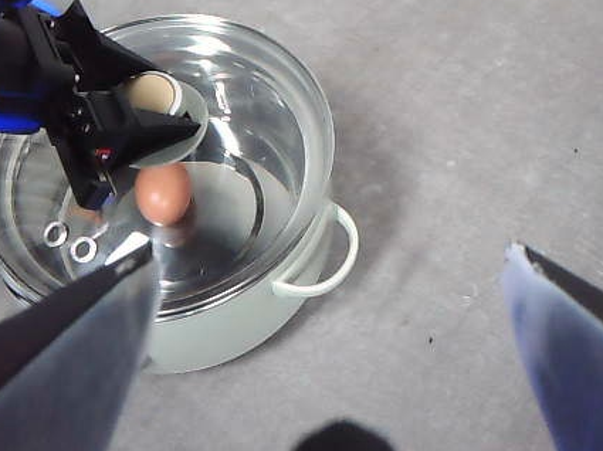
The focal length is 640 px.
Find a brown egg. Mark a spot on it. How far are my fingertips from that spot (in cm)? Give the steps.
Where the fingertips would meet: at (332, 257), depth ~ 13.4 cm
Brown egg: at (162, 192), depth ~ 47.9 cm
Ahead = object depth - fingertip depth = 47.9 - 13.4 = 34.5 cm
Right of the fingertips ~ -12.8 cm
Down from the fingertips ~ 1.7 cm
Total distance = sqrt(ahead**2 + right**2 + down**2) = sqrt(34.5**2 + (-12.8)**2 + 1.7**2) = 36.8 cm
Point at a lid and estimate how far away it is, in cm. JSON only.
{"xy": [260, 163], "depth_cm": 55.3}
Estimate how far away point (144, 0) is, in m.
0.708
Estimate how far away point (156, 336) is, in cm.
40.3
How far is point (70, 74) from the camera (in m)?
0.344
